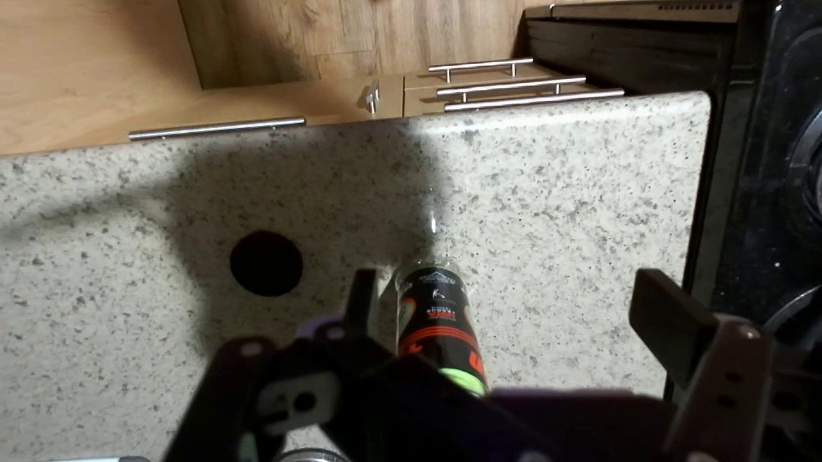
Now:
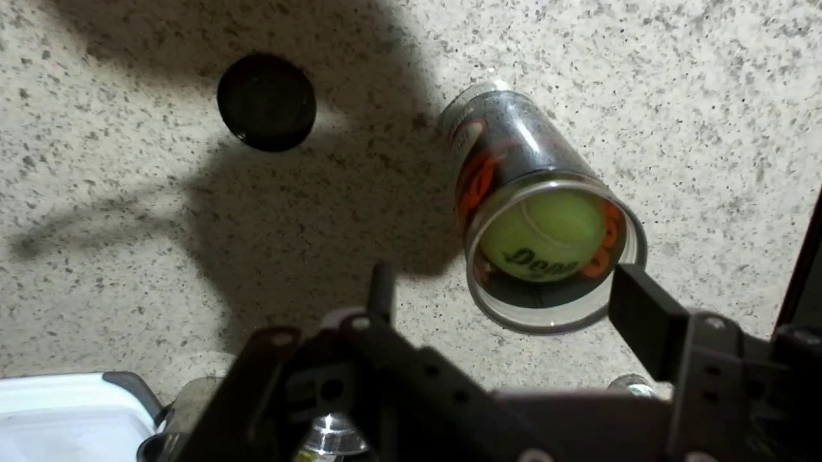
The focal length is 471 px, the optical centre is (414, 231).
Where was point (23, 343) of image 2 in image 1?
[55, 433]
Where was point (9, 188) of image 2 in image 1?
[62, 319]
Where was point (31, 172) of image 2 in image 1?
[81, 307]
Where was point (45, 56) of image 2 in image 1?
[104, 231]
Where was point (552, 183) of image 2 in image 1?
hidden
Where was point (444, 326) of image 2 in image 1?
hidden
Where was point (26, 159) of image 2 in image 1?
[79, 298]
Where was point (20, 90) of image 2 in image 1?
[82, 252]
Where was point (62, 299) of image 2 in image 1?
[92, 399]
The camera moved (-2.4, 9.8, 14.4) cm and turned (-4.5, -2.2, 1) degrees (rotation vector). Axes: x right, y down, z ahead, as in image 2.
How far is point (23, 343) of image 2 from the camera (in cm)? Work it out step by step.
Same point in image 1: (55, 433)
Lens distortion: small
Corrected for the turn = (55, 433) rotated by (4.5, 2.2, -1) degrees = (96, 391)
Parallax in x = 96 - 23 = 73 px
Pixels from centre = 96 - 414 = -318 px
Depth = (focal length * move right - pixels from centre * move ahead) / parallax = (471 * (-2.4) - (-318) * 14.4) / 73 = (-1130.4 - (-4579.2)) / 73 = 3448.8 / 73 = 47.2 cm
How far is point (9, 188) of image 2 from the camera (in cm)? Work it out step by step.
Same point in image 1: (62, 319)
Lens distortion: small
Corrected for the turn = (62, 319) rotated by (4.5, 2.2, -1) degrees = (94, 285)
Parallax in y = 285 - 188 = 97 px
Pixels from centre = 285 - 231 = 54 px
Depth = (focal length * move down - pixels from centre * move ahead) / parallax = (471 * 9.8 - 54 * 14.4) / 97 = (4615.8 - 777.6) / 97 = 3838.2 / 97 = 39.6 cm
